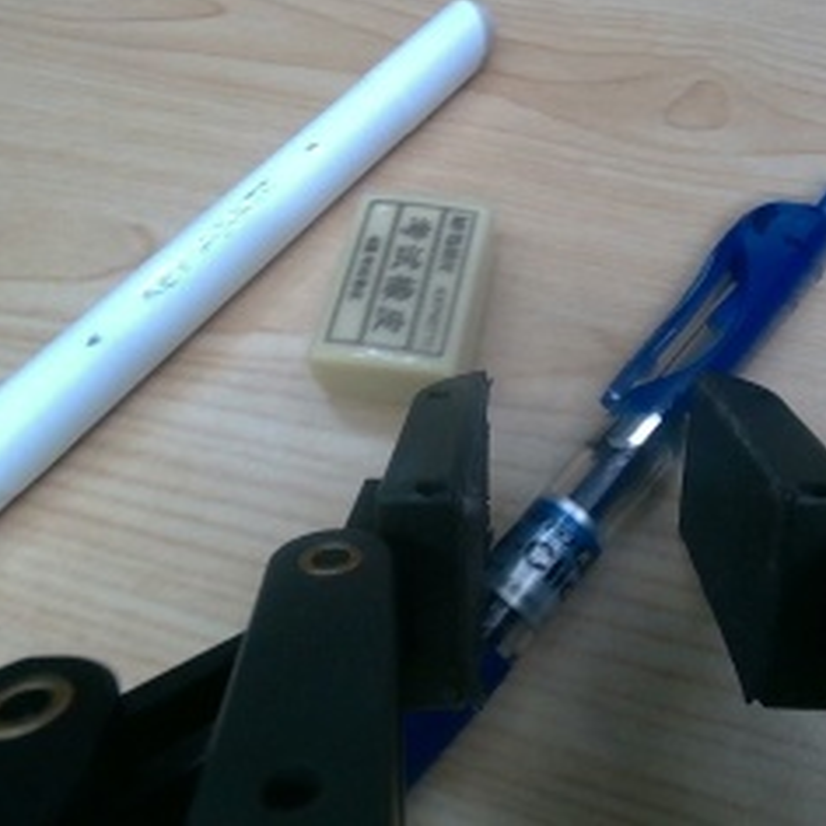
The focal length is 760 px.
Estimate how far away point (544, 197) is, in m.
0.139
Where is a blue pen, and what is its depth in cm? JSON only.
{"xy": [768, 257], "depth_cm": 10.3}
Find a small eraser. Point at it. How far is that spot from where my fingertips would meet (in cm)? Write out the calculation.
Where the fingertips would meet: at (573, 449), depth: about 11.2 cm
Small eraser: at (404, 316), depth: about 11.3 cm
Forward = object depth - fingertip depth = 11.3 - 11.2 = 0.1 cm
Right of the fingertips: about -2.5 cm
Down from the fingertips: about -2.0 cm
Straight-line distance = sqrt(forward^2 + right^2 + down^2) = sqrt(0.1^2 + (-2.5)^2 + (-2.0)^2) = 3.2 cm
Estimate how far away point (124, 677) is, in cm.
10.2
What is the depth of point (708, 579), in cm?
9.2
